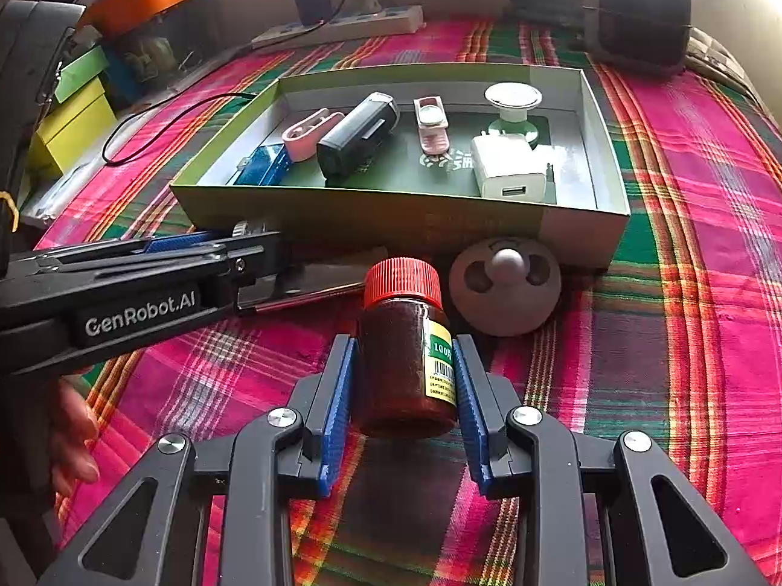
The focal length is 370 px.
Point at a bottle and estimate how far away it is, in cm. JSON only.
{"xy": [406, 349], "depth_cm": 10.2}
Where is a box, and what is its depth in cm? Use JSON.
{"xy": [607, 150], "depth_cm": 16.0}
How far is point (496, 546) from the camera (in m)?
0.090
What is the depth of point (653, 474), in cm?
5.2
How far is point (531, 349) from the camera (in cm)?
13.6
